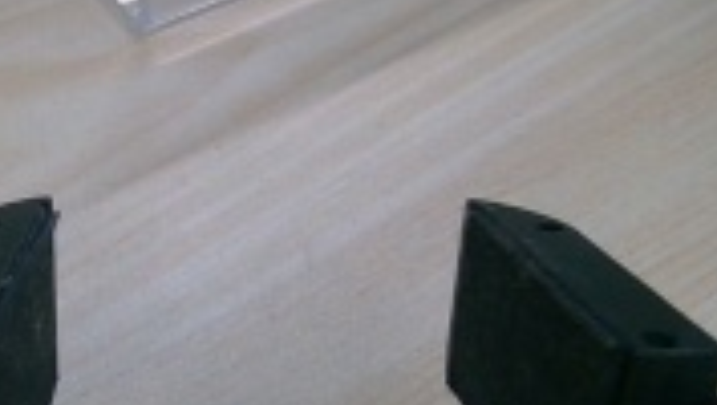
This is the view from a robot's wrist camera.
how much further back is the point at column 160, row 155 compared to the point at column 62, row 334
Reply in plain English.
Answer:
About 2.6cm further away.
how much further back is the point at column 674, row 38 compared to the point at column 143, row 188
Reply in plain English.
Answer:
About 5.3cm further away.
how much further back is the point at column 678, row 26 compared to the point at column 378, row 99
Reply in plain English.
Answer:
About 3.0cm further away.
